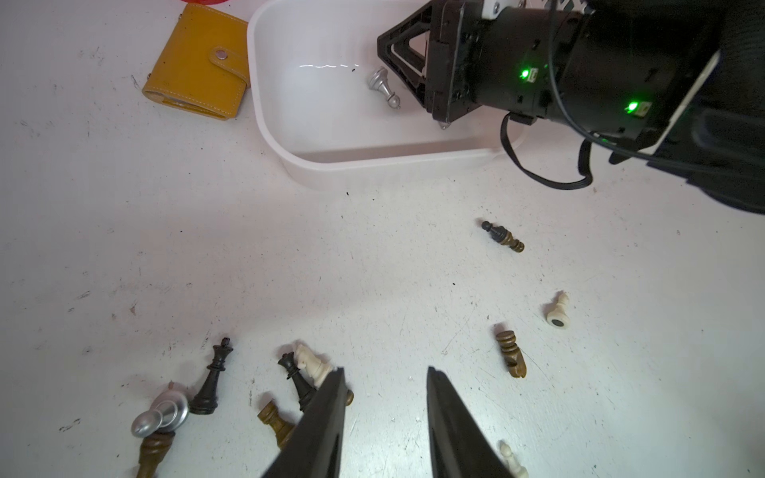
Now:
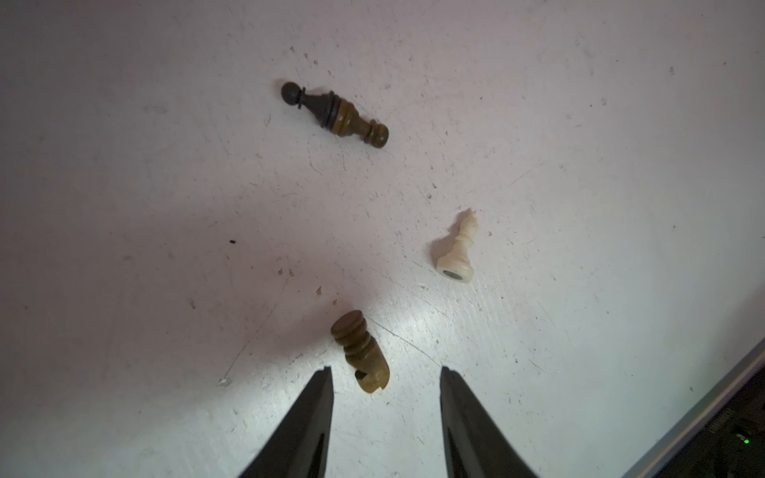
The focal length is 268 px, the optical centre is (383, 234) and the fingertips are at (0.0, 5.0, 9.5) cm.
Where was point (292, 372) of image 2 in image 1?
[474, 357]
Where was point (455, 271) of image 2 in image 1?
[560, 319]
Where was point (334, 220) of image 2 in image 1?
[496, 282]
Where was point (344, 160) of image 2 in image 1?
[500, 255]
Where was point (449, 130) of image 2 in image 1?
[549, 248]
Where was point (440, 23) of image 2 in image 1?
[543, 200]
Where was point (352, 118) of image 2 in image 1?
[510, 238]
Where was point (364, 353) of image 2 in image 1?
[514, 352]
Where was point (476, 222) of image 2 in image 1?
[567, 297]
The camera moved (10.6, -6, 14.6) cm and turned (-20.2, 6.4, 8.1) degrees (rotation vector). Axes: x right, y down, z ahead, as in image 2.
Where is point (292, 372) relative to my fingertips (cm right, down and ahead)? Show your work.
Same point in image 1: (474, 357)
Lens distortion: small
Corrected for the turn = (474, 357) rotated by (20.2, -6.4, -8.1) degrees = (444, 243)
Shift in x = 444 - 292 = 152 px
Pixels from centre = 444 - 383 = 61 px
Depth = (focal length * move right - pixels from centre * move ahead) / shift = (268 * 10.6 - 61 * 14.6) / 152 = (2840.8 - 890.6) / 152 = 1950.2 / 152 = 12.8 cm
Right of the camera ≈ -4.4 cm
Down from the camera ≈ 6.2 cm
From the fingertips = (right, down, depth) - fingertips = (-4.4, 6.2, 12.8) - (0.0, 5.0, 9.5) = (-4.4, 1.2, 3.3) cm
Is that point where the fingertips would close? no
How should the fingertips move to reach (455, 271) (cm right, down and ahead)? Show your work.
Same point in image 1: (560, 319)
Lens distortion: small, but non-square pixels can throw off triangulation
Depth by eye ≈ 13.5 cm
Right of the camera ≈ 3.6 cm
Down from the camera ≈ 1.7 cm
From the fingertips = (right, down, depth) - fingertips = (3.6, 1.7, 13.5) - (0.0, 5.0, 9.5) = (3.6, -3.3, 4.0) cm
Is that point where the fingertips would close? no
